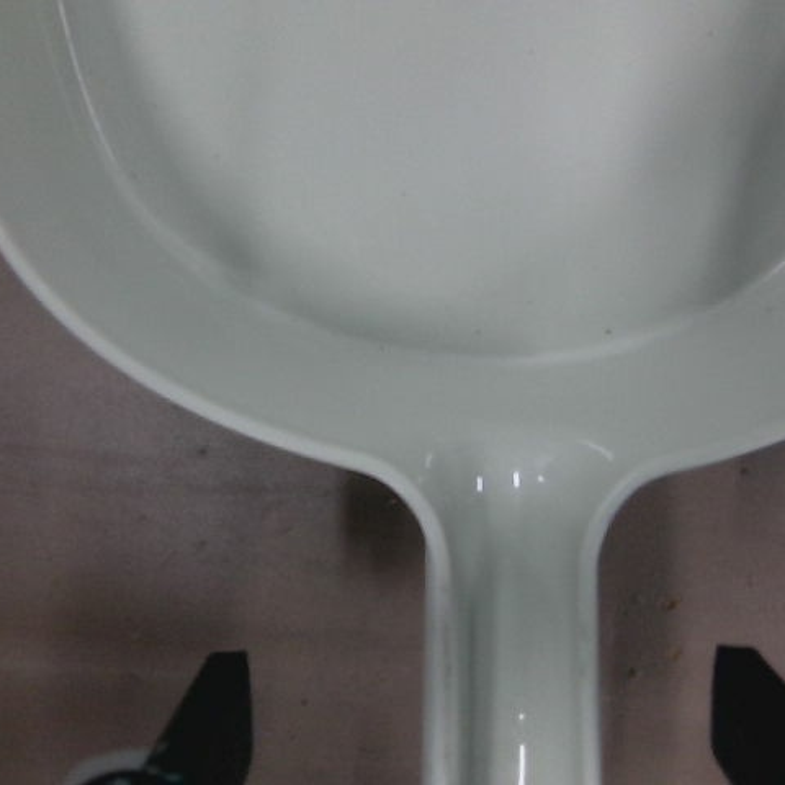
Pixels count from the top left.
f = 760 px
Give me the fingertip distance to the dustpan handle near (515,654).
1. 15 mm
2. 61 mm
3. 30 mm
3

